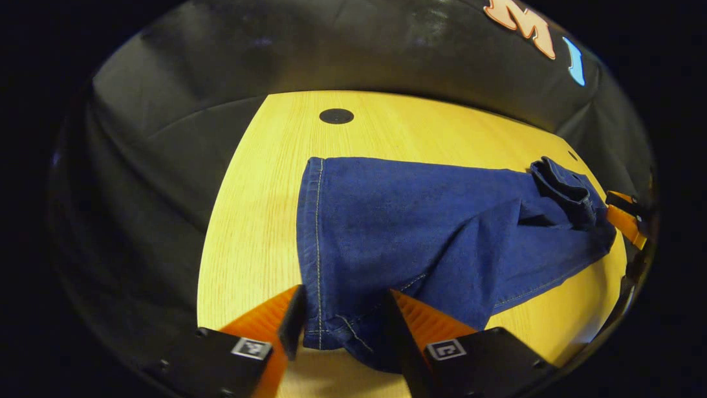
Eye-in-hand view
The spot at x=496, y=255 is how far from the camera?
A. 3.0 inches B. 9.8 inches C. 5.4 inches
C. 5.4 inches

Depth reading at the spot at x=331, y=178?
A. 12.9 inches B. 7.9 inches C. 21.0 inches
B. 7.9 inches

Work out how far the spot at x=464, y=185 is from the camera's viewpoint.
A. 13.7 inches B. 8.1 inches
B. 8.1 inches

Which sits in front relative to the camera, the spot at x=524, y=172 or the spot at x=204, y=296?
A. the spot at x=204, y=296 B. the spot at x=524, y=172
A. the spot at x=204, y=296

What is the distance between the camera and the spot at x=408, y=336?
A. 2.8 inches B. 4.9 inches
A. 2.8 inches

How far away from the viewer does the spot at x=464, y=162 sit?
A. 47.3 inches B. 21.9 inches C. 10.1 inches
C. 10.1 inches

